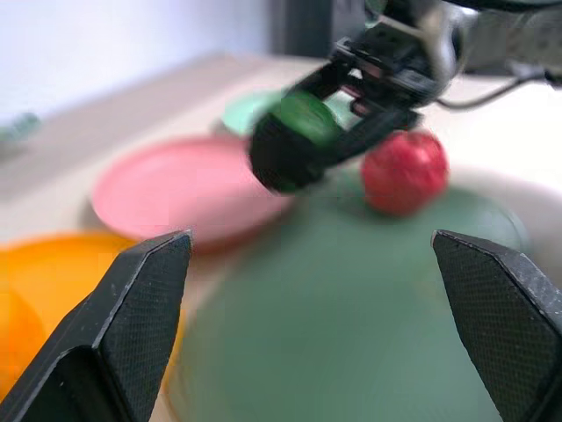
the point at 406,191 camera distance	28.0cm.
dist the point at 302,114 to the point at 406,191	12.1cm.
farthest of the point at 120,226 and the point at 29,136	The point at 29,136.
